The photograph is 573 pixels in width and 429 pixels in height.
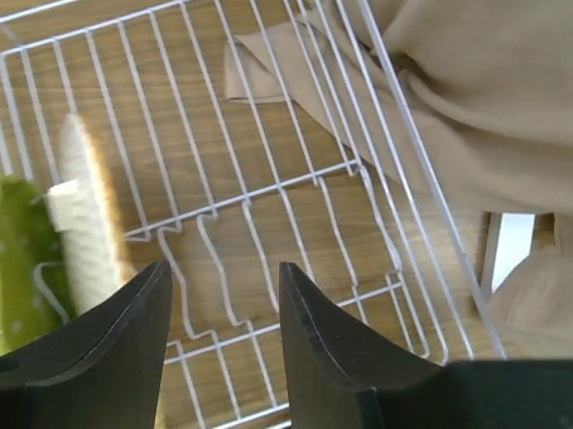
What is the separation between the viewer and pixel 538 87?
254 millimetres

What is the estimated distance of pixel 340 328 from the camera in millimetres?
93

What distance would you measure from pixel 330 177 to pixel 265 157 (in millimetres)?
60

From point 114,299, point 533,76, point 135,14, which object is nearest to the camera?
point 114,299

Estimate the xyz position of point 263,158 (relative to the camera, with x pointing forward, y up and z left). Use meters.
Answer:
(0.443, 0.050, 0.022)

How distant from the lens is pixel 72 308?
0.34 meters

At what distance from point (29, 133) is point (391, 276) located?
0.35 meters

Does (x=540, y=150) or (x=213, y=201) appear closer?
(x=540, y=150)

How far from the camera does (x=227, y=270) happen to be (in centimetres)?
42.6

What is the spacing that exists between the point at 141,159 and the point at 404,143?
0.22 meters

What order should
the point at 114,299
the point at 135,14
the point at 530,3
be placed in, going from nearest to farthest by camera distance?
the point at 114,299 → the point at 530,3 → the point at 135,14

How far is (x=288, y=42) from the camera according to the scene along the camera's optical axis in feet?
1.47

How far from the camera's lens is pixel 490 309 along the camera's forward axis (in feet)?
0.88

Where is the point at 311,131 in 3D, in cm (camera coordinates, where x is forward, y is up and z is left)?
(45.0, 7.5, -2.1)

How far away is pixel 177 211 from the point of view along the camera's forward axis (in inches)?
16.82

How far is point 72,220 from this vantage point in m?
0.24

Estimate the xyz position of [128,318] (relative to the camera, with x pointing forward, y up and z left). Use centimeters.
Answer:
(9.6, -2.1, 3.1)

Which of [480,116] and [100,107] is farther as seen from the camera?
[100,107]

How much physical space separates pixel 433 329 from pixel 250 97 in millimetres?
260

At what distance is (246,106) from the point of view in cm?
44.7

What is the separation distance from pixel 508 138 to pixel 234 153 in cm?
22.7

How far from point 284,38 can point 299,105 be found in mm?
62
